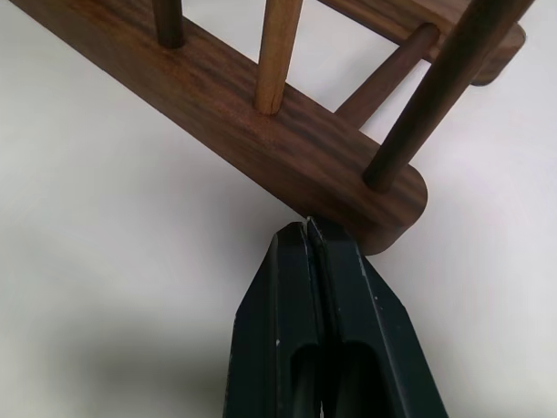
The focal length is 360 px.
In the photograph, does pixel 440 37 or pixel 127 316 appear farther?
pixel 440 37

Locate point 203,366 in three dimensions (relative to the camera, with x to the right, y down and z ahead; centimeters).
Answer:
(-1.9, 4.0, 9.2)

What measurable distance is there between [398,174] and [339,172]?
1.7cm

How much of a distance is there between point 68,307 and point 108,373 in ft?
0.069

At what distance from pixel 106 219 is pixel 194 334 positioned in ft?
0.145

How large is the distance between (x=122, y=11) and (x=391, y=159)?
10.2 centimetres

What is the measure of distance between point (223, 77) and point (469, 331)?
10.6 centimetres

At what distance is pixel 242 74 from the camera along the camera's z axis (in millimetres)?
113

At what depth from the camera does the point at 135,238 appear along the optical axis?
106mm

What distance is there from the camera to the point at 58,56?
13.6 centimetres

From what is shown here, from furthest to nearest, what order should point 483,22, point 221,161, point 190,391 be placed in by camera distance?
point 221,161 > point 190,391 > point 483,22

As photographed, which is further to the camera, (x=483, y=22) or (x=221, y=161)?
(x=221, y=161)

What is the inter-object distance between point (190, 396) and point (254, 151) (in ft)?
0.222

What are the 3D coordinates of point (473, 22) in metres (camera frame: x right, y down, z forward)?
(0.034, -0.033, 0.063)

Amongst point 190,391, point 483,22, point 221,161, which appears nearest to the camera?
point 483,22

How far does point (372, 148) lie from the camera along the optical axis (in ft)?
0.344

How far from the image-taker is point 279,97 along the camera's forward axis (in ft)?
0.335

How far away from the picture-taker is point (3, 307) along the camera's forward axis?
3.61 inches

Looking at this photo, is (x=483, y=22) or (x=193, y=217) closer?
(x=483, y=22)

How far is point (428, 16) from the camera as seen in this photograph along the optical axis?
0.527 feet

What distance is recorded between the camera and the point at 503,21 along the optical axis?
0.200ft

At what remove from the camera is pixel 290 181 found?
105 mm

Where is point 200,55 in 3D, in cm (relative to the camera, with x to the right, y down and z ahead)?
(-2.5, -4.9, 11.5)
